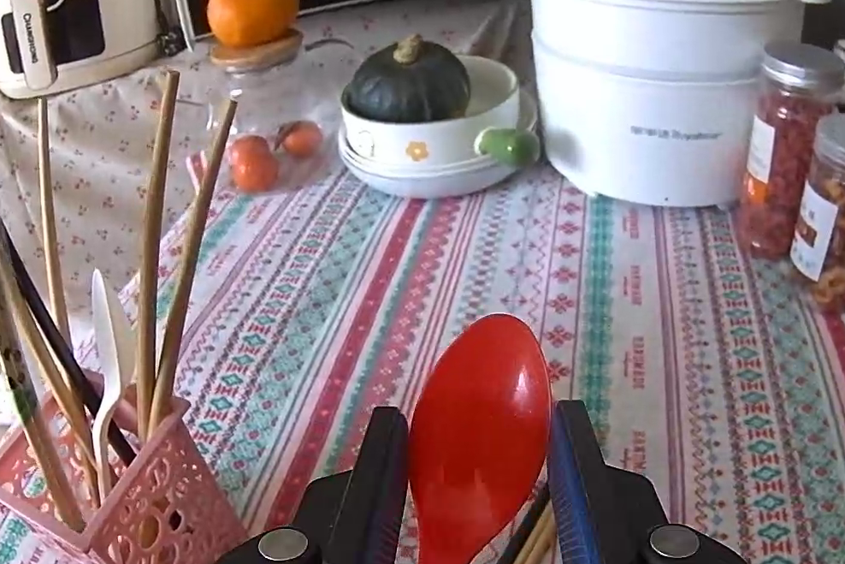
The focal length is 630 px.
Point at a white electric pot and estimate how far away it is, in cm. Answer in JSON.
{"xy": [647, 86], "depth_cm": 41.6}
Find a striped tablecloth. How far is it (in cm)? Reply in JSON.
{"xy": [691, 359], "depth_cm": 36.0}
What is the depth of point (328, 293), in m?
0.431
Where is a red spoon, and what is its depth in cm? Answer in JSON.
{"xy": [476, 436], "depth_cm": 11.8}
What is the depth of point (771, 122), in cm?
38.0
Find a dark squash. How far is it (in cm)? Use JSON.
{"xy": [409, 76], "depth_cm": 48.8}
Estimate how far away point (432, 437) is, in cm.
11.8
